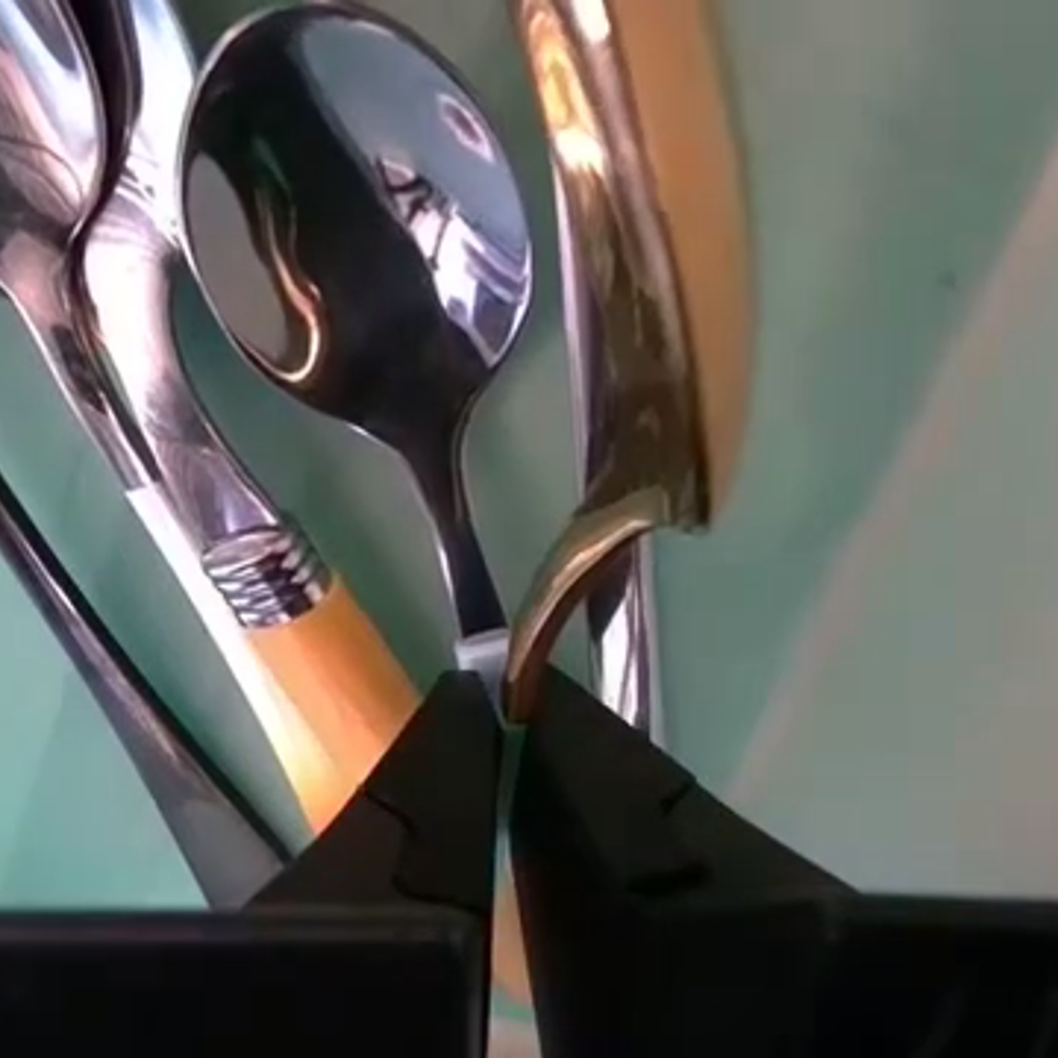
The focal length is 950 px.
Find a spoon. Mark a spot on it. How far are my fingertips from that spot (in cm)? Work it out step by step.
Where the fingertips would meet: pixel (487, 704), depth ≈ 11.0 cm
Spoon: pixel (354, 221), depth ≈ 8.9 cm
Ahead = object depth - fingertip depth = 8.9 - 11.0 = -2.1 cm
Right of the fingertips ≈ -1.4 cm
Down from the fingertips ≈ -4.9 cm
Distance = √(ahead² + right² + down²) = √((-2.1)² + (-1.4)² + (-4.9)²) = 5.5 cm
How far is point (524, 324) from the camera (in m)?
0.093
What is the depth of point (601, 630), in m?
0.110
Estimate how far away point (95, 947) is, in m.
0.035
